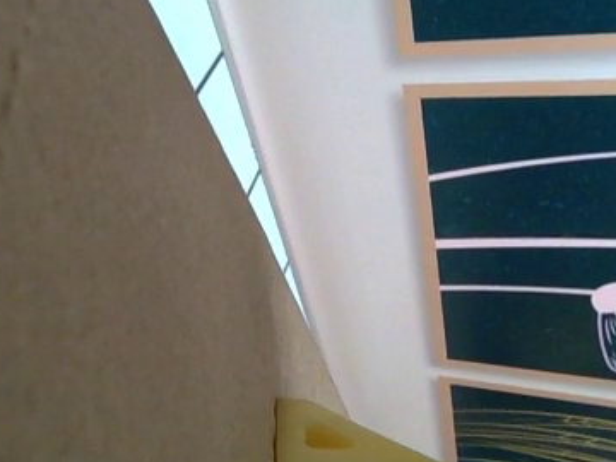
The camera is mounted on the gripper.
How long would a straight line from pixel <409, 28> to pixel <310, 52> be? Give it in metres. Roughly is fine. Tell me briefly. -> Roughly 0.07 m.
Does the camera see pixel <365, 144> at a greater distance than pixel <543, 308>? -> No
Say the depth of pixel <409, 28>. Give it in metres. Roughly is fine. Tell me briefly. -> Its depth is about 0.43 m.
